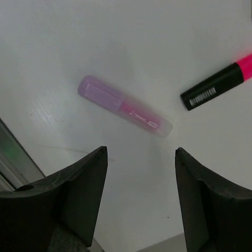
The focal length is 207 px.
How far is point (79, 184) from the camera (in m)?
0.090
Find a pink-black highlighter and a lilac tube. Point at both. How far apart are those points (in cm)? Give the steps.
Pink-black highlighter: at (224, 80), depth ≈ 23.5 cm
Lilac tube: at (124, 106), depth ≈ 23.3 cm
Difference across the image ≈ 11.7 cm
Depth difference = 23.5 − 23.3 = 0.2 cm
Straight-line distance = √(difference across the image² + depth difference²) = √(11.7² + 0.2²) = 11.7 cm
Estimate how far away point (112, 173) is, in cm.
28.0
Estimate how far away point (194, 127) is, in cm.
27.4
